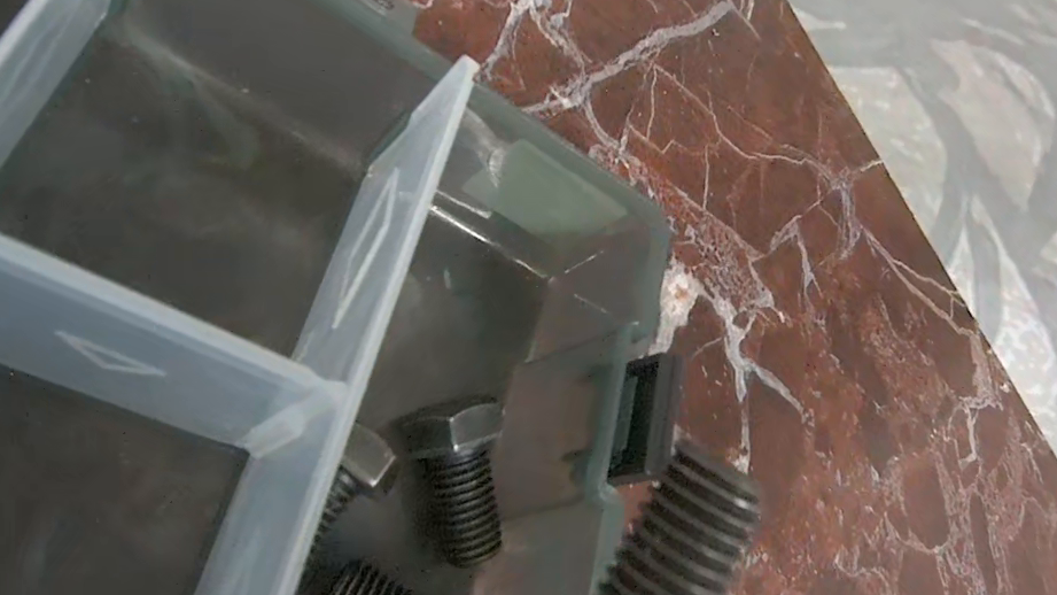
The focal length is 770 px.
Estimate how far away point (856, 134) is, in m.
0.38
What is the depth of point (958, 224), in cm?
44.9
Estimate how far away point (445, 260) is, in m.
0.21
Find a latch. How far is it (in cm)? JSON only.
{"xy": [639, 422], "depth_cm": 17.1}
